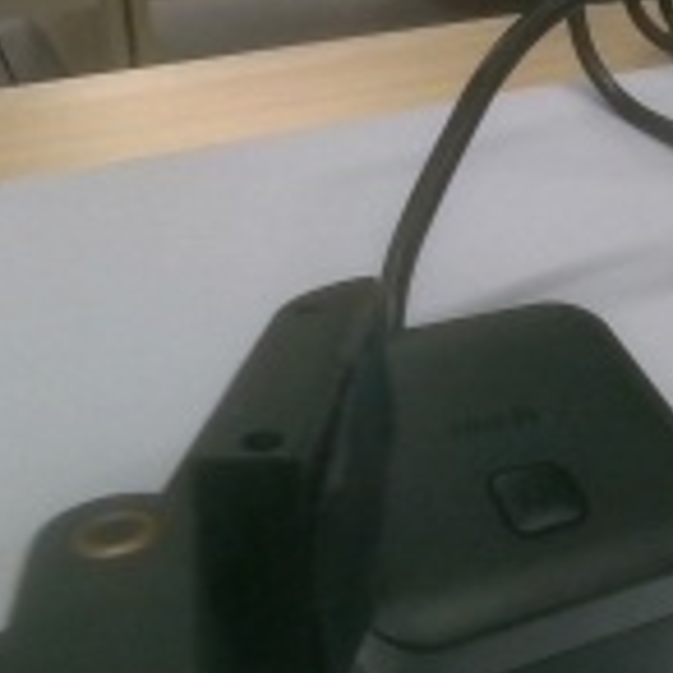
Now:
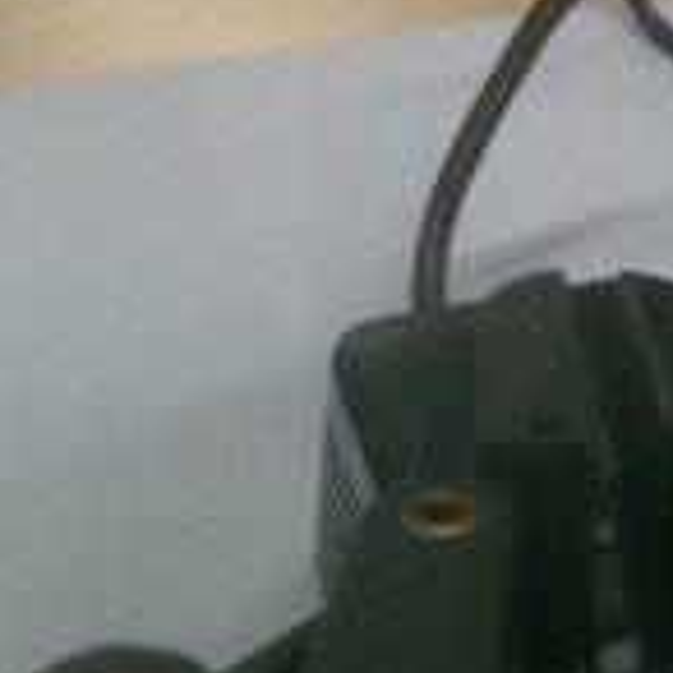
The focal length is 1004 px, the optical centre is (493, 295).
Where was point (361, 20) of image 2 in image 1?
[341, 111]
